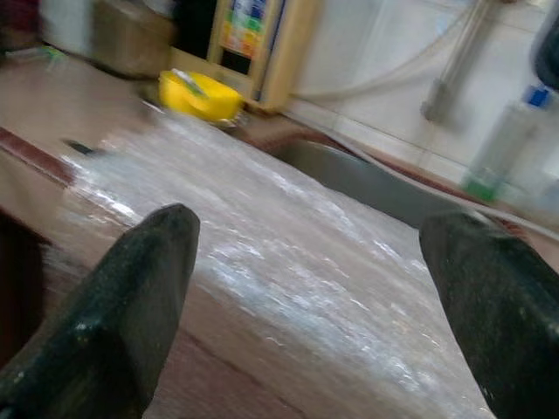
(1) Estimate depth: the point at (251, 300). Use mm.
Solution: 223 millimeters.
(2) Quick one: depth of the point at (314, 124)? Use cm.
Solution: 72 centimeters.
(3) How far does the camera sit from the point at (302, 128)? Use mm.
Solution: 676 millimeters.
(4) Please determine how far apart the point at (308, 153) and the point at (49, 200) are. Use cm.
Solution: 45 centimeters.
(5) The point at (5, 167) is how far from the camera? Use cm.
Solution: 32 centimeters.
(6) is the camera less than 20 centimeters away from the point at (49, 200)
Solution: Nope.
